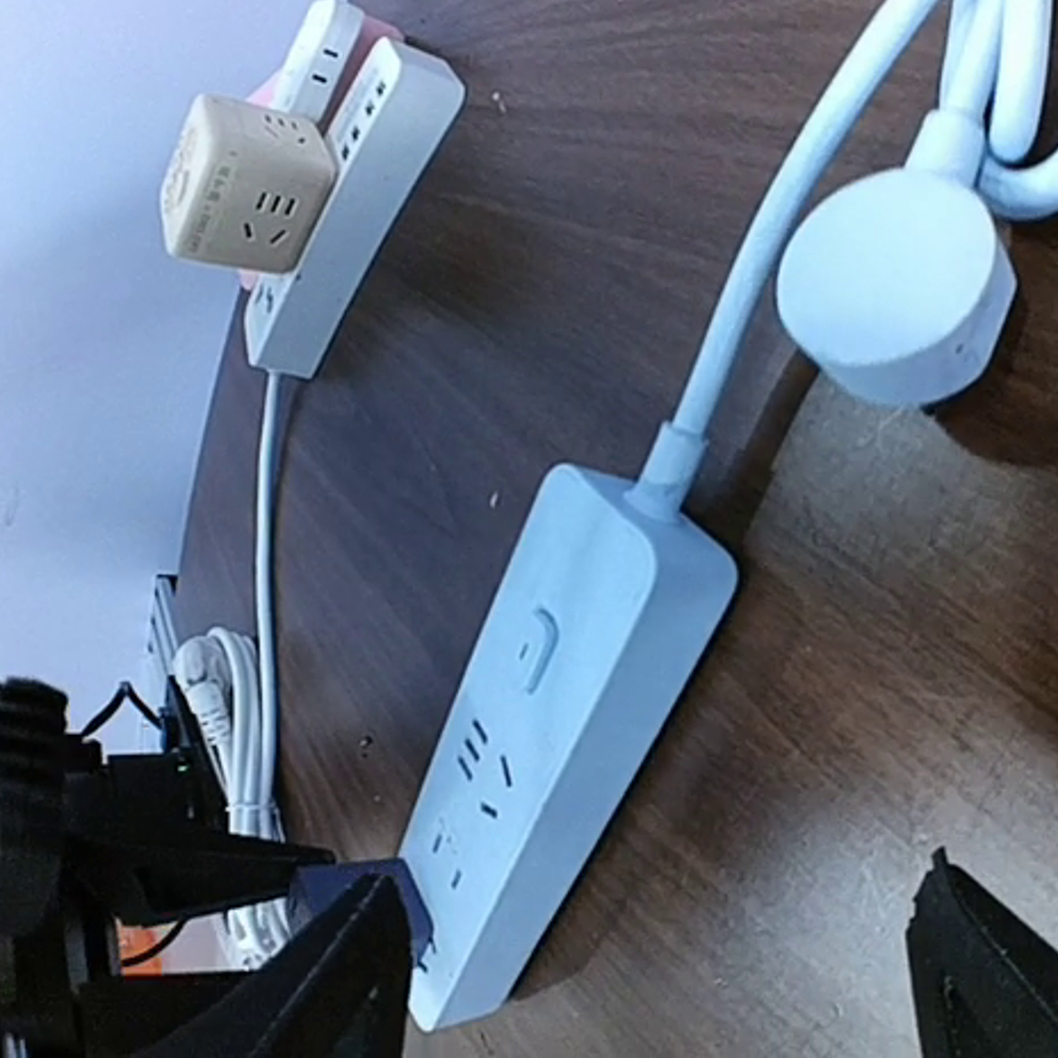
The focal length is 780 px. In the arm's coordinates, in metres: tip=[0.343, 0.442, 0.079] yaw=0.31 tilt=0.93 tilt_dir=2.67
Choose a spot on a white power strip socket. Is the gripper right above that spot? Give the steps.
White power strip socket: at (614, 596)
Spot straight below the gripper: (880, 830)
Error right in the picture ≈ -0.040 m
Error up in the picture ≈ 0.048 m
Picture right, in the arm's axes = (cos(yaw), sin(yaw)) = (cos(0.31), sin(0.31)) = (0.952, 0.305)
Picture up, in the arm's axes = (-sin(yaw), cos(yaw)) = (-0.305, 0.952)
Move = error right × picture right + error up × picture up = -0.040 × (0.952, 0.305) + 0.048 × (-0.305, 0.952) = (-0.053, 0.033) m
New position = tip + move = (0.343, 0.442) + (-0.053, 0.033) = (0.290, 0.475) m
Distance to move = √((-0.053)² + 0.033²) = 0.062 m
Lined up (within 0.02 m)? 0.062 ≥ 0.02, so no
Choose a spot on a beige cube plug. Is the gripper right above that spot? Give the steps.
Beige cube plug: at (254, 169)
Spot straight below the gripper: (880, 830)
Error right in the picture ≈ -0.191 m
Error up in the picture ≈ 0.211 m
Picture right, in the arm's axes = (cos(yaw), sin(yaw)) = (cos(0.31), sin(0.31)) = (0.952, 0.305)
Picture up, in the arm's axes = (-sin(yaw), cos(yaw)) = (-0.305, 0.952)
Move = error right × picture right + error up × picture up = -0.191 × (0.952, 0.305) + 0.211 × (-0.305, 0.952) = (-0.246, 0.143) m
New position = tip + move = (0.343, 0.442) + (-0.246, 0.143) = (0.097, 0.585) m
Distance to move = √((-0.246)² + 0.143²) = 0.285 m
Lined up (within 0.02 m)? 0.285 ≥ 0.02, so no
